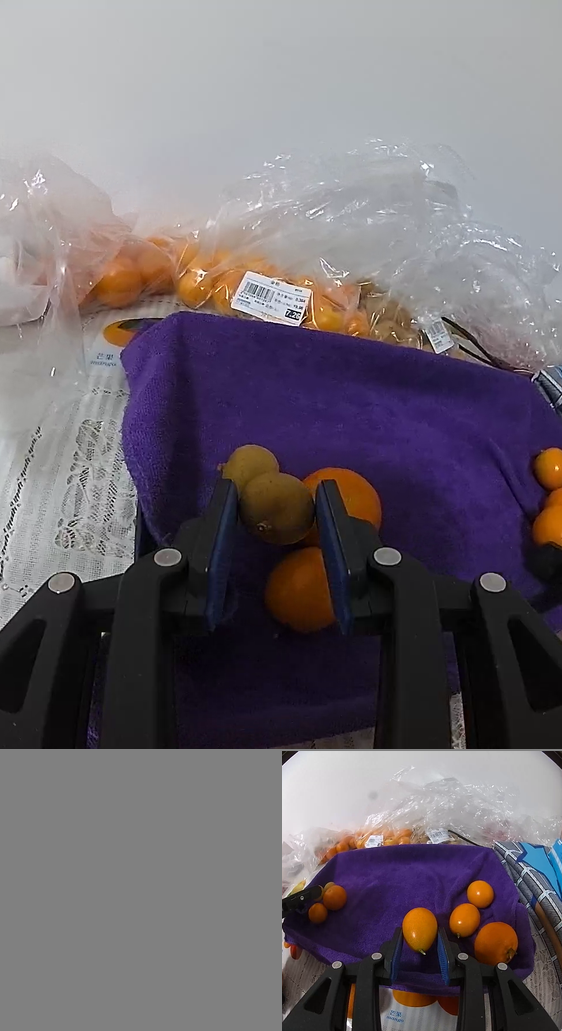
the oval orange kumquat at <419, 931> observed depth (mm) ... 100
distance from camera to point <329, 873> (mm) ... 229
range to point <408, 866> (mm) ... 234
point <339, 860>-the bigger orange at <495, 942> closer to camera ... bigger orange at <495, 942>
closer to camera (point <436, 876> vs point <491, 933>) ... point <491, 933>
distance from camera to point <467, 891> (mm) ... 160
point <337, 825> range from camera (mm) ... 373
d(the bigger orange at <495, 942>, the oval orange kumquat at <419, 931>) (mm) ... 64
